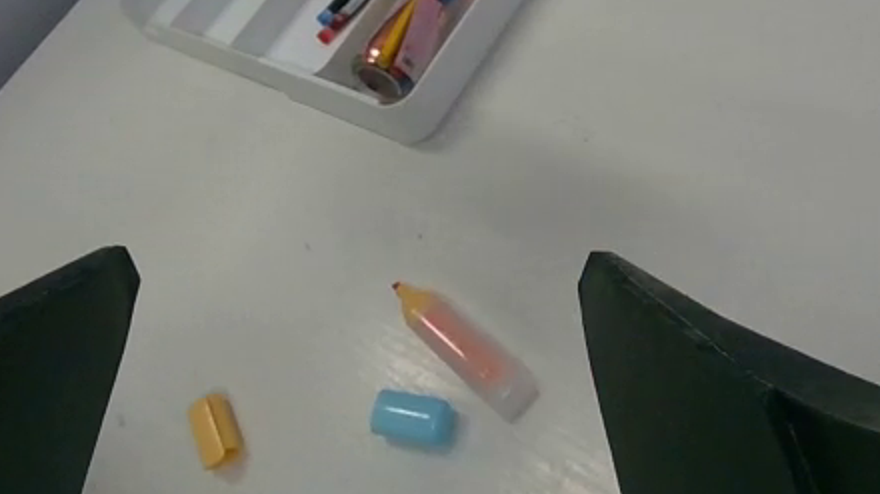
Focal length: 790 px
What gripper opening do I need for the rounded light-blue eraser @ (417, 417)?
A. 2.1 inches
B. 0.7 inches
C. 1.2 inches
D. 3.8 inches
C. 1.2 inches
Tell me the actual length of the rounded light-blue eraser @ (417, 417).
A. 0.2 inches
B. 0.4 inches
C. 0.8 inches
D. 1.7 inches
D. 1.7 inches
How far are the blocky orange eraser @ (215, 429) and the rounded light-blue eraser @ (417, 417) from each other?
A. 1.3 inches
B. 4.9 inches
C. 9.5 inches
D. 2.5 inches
B. 4.9 inches
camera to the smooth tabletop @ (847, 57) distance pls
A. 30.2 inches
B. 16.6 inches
B. 16.6 inches
